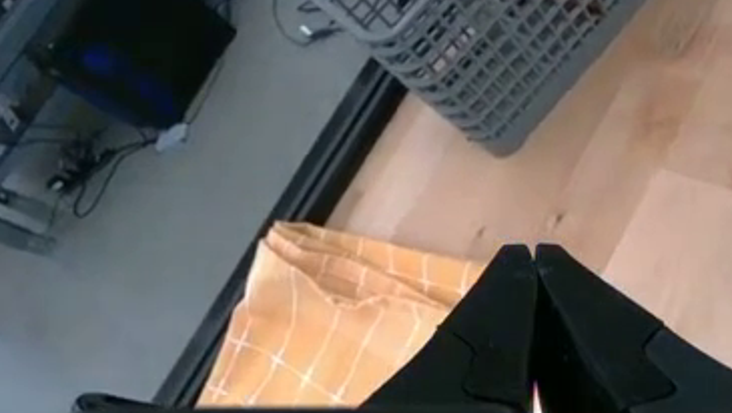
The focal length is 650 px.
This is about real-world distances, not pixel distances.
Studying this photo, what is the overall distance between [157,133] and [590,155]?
225.6 centimetres

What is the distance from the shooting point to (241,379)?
0.43m

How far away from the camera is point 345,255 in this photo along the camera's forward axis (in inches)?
16.48

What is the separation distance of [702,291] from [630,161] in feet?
0.28

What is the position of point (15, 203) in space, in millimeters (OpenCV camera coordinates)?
(-1371, -19, 2801)

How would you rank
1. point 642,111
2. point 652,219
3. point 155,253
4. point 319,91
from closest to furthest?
1. point 652,219
2. point 642,111
3. point 319,91
4. point 155,253

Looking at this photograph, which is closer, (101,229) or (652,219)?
(652,219)

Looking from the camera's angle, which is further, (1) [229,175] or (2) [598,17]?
(1) [229,175]

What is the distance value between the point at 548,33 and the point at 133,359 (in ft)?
6.07

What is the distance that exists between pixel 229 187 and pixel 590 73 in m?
1.75

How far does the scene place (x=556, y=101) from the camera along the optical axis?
38.9cm

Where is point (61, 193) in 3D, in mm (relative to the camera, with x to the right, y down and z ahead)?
(-1173, -57, 2735)

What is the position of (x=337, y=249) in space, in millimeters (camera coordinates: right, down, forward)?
(-16, 27, 426)

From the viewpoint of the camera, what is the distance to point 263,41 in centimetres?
230.3

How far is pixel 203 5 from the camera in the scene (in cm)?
235.2

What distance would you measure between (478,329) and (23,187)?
10.411 feet

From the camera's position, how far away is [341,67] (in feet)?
6.41

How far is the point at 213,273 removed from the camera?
6.289ft

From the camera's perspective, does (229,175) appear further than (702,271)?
Yes

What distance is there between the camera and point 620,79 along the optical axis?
1.210ft

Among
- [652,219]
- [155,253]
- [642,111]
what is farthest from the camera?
[155,253]

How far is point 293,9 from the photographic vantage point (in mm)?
2266

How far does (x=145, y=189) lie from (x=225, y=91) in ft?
1.42
